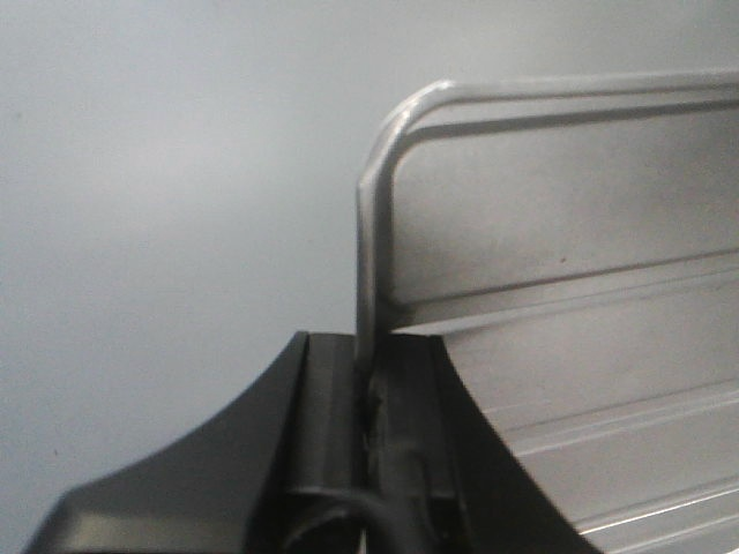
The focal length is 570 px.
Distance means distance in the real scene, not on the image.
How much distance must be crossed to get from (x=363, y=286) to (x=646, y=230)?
0.10m

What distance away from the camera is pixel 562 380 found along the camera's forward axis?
0.19 m

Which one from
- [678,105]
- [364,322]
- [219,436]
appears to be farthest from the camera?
[678,105]

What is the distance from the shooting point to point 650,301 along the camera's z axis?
0.604ft

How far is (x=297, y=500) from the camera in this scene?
0.08 m

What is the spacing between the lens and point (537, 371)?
0.19m

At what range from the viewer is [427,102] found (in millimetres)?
275

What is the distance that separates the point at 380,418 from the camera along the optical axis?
90mm

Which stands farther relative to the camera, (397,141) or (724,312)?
(724,312)

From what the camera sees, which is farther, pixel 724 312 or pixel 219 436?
pixel 724 312

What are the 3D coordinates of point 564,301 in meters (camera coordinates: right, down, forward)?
(0.063, 0.016, 0.173)

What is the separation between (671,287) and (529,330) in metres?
0.05

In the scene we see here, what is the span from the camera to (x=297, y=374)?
0.331 ft

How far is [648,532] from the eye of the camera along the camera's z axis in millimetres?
229

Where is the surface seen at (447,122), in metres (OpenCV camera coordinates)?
(0.023, -0.032, 0.143)

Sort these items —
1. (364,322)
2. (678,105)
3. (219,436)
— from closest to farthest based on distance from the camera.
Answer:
(219,436), (364,322), (678,105)

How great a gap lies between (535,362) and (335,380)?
0.10 m

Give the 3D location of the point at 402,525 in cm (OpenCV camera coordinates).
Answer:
(0.6, 3.4, 7.0)

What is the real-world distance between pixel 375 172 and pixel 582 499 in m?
0.16

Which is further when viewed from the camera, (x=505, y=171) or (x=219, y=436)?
(x=505, y=171)

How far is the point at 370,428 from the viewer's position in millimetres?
93

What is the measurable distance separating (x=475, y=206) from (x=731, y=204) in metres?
0.09

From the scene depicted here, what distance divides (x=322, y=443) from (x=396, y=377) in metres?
0.02
